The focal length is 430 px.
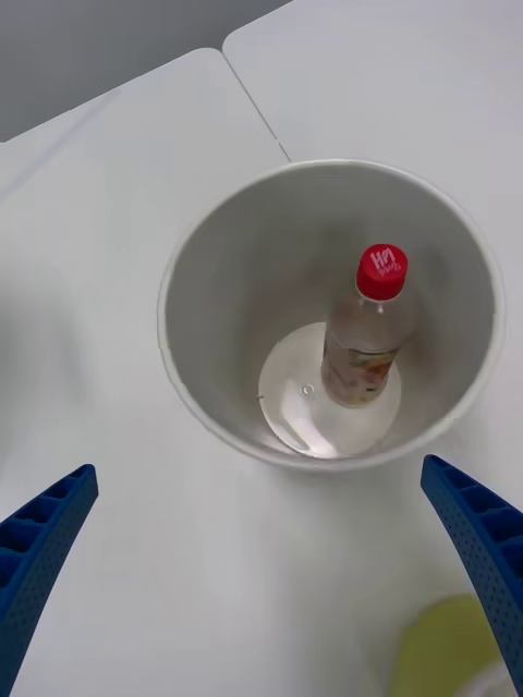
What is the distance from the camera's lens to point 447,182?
528 mm

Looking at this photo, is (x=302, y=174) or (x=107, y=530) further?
(x=107, y=530)

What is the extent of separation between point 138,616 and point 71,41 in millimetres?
843

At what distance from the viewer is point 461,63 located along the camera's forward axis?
0.588 meters

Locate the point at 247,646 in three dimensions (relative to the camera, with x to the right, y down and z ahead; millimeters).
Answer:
(-8, 277, 397)

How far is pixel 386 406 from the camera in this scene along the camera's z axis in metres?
0.440

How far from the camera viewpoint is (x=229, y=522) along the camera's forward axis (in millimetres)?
439

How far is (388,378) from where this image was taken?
450 millimetres

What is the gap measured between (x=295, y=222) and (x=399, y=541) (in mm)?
311

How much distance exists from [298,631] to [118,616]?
0.177 m

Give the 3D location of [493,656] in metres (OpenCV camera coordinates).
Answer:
(0.201, 0.260, 0.361)

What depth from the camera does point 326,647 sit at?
1.271 feet

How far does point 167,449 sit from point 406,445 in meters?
0.315

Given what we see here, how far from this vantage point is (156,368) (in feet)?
1.677

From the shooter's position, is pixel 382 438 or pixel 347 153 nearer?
pixel 382 438

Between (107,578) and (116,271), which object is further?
(116,271)

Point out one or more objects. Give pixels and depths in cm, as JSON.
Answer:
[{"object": "plastic bottle", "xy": [363, 332], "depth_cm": 29.8}, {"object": "gray bin", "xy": [208, 284], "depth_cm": 32.5}]

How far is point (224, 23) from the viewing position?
0.765 metres
